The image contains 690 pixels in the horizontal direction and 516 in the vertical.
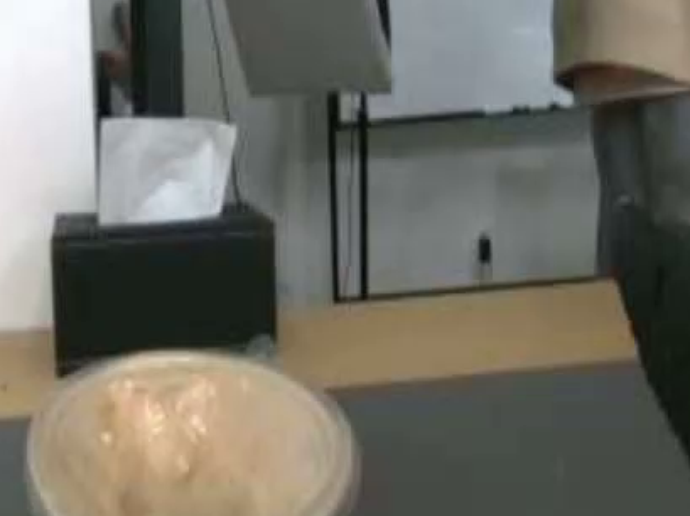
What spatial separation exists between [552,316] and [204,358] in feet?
1.59

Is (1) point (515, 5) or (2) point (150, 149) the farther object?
(1) point (515, 5)

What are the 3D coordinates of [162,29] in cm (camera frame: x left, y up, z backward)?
(22.2, 21.0, -97.8)

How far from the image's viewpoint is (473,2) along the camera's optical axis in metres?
3.29

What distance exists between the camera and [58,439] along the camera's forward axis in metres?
0.41

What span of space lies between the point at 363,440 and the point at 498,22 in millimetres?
2892

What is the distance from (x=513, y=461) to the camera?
573mm

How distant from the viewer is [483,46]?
331.7 centimetres

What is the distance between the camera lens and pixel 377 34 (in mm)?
1993

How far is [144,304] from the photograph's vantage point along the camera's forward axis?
71.9cm

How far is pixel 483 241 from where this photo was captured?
3.48 metres

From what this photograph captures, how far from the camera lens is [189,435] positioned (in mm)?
468

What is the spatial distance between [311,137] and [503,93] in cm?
77.6

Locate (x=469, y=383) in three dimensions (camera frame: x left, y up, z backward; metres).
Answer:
(-0.100, -0.077, -0.701)

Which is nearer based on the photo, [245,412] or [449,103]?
[245,412]

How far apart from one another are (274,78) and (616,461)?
1.81 metres

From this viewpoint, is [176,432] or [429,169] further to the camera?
[429,169]

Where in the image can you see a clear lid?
[189,506]
